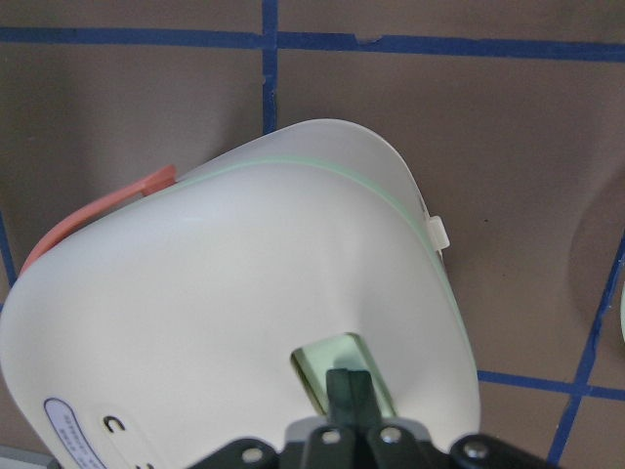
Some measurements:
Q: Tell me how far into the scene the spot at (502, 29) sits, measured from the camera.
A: 26 centimeters.
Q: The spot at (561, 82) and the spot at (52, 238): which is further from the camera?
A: The spot at (561, 82).
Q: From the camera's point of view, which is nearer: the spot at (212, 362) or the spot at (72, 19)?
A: The spot at (212, 362).
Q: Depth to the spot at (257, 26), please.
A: 28 centimeters.
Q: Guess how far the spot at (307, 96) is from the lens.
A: 29 centimeters.
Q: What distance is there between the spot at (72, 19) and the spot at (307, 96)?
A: 17 centimeters.
